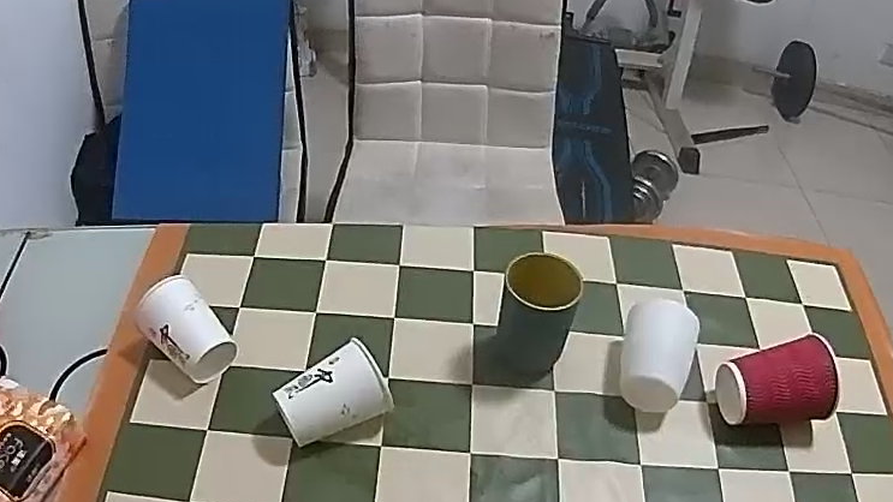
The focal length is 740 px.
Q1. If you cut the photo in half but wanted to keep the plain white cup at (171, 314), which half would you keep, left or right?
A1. Left.

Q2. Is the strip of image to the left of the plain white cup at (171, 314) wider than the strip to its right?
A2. No.

